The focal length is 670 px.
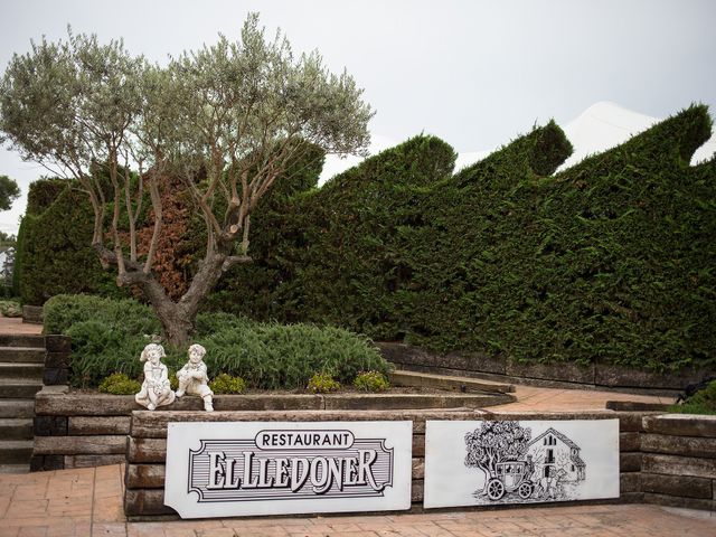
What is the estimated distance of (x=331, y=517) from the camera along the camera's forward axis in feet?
16.5

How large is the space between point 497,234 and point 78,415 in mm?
6570

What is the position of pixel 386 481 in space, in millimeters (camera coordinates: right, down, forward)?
(223, 1662, 5195)

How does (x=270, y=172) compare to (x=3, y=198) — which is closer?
(x=270, y=172)

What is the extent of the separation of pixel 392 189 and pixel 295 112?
2692mm

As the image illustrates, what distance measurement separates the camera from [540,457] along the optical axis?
18.2 feet

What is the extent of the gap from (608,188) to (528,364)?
2797 mm

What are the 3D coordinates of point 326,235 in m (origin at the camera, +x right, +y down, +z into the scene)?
(-0.58, -0.61, 12.21)

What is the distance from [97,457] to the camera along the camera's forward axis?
6.45m

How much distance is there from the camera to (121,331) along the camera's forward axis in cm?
867

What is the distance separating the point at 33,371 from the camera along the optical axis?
7758 millimetres

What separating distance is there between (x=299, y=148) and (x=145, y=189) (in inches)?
198

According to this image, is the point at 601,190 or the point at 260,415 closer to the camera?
the point at 260,415

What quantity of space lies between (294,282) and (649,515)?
26.5 feet

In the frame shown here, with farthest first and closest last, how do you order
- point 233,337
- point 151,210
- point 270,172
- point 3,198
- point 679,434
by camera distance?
point 3,198 → point 151,210 → point 270,172 → point 233,337 → point 679,434

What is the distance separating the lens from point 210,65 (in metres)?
9.21

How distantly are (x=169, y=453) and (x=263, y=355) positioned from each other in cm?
323

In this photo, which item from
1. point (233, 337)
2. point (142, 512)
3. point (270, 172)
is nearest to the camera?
point (142, 512)

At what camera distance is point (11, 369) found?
7703mm

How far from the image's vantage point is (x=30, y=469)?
632 centimetres

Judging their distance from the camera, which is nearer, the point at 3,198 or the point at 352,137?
the point at 352,137

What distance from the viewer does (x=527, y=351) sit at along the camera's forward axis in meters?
9.89

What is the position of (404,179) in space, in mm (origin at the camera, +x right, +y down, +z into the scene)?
(817, -1566, 11727)
